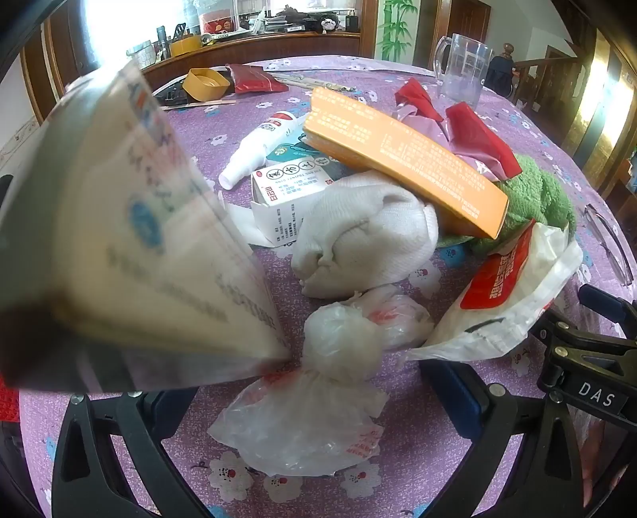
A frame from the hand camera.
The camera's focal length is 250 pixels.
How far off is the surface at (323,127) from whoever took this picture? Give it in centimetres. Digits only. 8.0
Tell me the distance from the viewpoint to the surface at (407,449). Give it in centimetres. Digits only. 7.9
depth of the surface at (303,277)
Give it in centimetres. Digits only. 10.8
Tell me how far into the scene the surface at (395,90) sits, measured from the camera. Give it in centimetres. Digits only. 34.0
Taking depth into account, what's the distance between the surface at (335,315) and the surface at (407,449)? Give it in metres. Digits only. 0.071
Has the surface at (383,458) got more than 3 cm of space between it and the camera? Yes.
